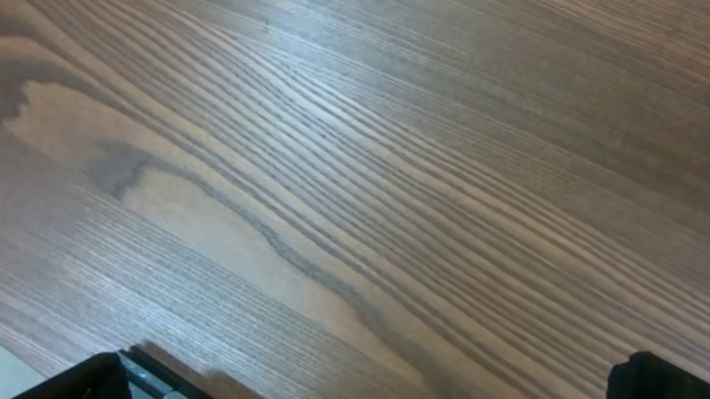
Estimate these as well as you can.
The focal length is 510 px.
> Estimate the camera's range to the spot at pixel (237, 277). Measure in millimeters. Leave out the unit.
362
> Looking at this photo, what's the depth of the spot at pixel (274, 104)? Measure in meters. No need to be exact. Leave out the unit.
0.37
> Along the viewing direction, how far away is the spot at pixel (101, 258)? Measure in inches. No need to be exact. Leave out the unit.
15
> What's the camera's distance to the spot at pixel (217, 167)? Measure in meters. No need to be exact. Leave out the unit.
0.37
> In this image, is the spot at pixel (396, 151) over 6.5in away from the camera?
yep
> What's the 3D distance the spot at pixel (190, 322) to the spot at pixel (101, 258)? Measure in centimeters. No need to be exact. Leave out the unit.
9
